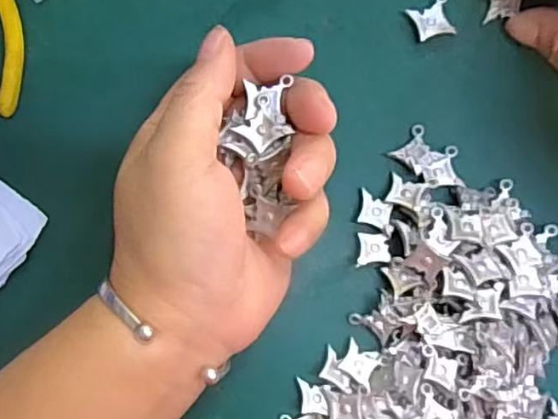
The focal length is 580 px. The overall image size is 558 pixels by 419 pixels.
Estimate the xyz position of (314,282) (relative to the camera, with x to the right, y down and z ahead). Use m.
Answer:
(0.013, 0.033, 0.267)

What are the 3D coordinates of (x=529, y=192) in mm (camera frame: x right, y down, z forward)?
(100, -6, 278)

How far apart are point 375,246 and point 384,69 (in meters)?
0.077

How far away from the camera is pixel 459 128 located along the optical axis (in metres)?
0.279

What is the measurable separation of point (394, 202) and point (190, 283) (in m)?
0.111

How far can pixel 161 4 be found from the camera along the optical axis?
0.839 ft

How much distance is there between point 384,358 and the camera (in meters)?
0.261

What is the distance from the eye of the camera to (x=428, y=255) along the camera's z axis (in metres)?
0.256

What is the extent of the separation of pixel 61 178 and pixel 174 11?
0.089 m

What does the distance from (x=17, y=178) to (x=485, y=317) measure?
7.93 inches

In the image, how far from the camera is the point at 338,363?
10.12 inches

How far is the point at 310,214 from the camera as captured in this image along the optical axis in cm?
21.5

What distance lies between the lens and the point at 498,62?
282mm

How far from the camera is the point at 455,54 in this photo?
0.919 feet

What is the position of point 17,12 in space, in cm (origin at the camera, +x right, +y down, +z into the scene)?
(-11.4, -8.7, 24.0)

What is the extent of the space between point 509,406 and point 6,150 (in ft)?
0.760

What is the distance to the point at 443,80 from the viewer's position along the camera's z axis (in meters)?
0.279
